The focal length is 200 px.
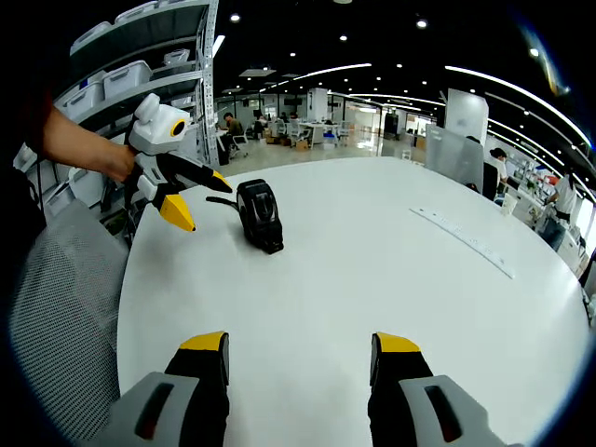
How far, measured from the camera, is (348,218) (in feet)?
1.125

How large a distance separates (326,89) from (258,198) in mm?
6299

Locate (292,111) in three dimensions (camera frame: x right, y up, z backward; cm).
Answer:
(-24.5, 392.6, -523.4)

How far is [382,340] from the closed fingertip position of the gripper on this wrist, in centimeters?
5.5

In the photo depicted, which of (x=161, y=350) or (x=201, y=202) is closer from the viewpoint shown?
(x=161, y=350)

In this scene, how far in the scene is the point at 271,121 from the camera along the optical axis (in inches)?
197.31

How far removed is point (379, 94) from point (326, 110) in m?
1.836

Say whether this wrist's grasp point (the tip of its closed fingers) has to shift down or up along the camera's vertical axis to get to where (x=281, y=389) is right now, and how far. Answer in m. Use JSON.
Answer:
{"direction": "down", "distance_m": 0.061}

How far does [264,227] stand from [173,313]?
0.162 metres

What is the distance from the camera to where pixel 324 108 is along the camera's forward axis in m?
4.973

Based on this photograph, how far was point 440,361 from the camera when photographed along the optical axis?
126mm

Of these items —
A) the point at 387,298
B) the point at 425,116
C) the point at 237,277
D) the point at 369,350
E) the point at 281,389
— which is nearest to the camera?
the point at 281,389

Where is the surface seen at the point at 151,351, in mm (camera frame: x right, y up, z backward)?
(-154, -118, -133)

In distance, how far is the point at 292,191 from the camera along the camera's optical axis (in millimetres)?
457

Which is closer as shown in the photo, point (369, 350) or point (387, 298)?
point (369, 350)

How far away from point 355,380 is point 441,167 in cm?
115.6

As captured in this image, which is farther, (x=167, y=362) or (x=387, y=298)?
(x=387, y=298)

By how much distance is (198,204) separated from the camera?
1.375 feet

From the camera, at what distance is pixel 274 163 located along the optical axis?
137.07 inches

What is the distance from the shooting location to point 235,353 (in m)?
0.149

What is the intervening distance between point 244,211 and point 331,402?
270 mm

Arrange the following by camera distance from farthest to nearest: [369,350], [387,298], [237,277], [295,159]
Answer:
1. [295,159]
2. [237,277]
3. [387,298]
4. [369,350]

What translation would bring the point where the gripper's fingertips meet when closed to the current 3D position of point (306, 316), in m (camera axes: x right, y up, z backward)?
(0.002, -0.016, -0.059)

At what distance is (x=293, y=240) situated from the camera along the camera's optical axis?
0.289m

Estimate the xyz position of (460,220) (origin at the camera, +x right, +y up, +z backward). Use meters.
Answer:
(0.371, 0.040, -0.346)

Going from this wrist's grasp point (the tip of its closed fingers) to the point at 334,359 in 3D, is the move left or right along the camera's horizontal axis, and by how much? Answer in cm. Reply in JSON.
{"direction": "right", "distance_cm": 2.5}

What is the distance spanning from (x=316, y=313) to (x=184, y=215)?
0.164 m
